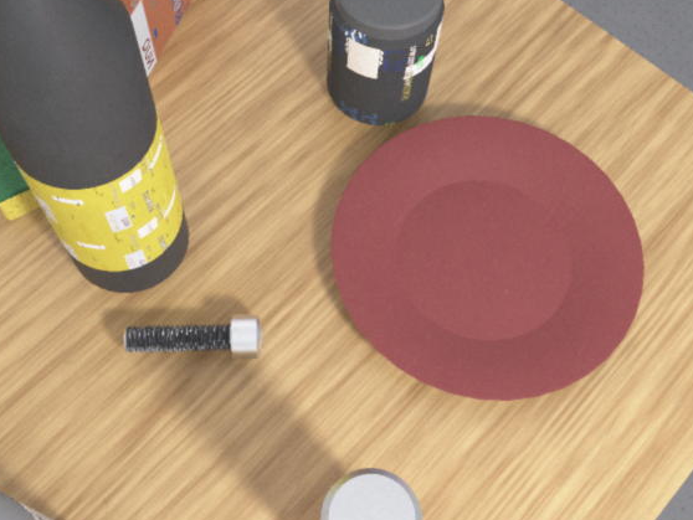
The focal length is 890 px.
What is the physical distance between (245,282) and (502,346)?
19.2 centimetres

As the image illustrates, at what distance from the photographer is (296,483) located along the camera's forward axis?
59.5 centimetres

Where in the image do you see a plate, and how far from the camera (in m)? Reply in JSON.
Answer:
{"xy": [487, 258], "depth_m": 0.665}

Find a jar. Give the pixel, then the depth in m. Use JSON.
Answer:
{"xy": [383, 42], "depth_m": 0.619}

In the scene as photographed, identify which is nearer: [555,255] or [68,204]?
[68,204]

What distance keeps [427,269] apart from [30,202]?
29.9 cm

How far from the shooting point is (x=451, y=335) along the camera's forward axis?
637mm

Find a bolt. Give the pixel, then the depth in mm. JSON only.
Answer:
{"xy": [199, 338], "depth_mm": 610}

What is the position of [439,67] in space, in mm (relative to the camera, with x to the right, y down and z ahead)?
(77, -160, 741)

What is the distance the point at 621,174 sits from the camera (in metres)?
0.705

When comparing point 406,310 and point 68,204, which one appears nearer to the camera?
point 68,204

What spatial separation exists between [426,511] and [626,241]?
0.249 m

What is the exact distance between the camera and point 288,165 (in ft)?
2.283

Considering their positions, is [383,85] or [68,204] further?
[383,85]

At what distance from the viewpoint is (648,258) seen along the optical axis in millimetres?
675

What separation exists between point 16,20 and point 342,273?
0.300 metres

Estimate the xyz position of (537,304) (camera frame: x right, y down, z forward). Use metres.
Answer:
(0.140, 0.033, 0.651)

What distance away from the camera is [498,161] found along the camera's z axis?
69.4 centimetres

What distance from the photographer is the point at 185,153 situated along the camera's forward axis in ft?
2.286

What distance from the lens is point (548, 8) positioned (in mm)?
771
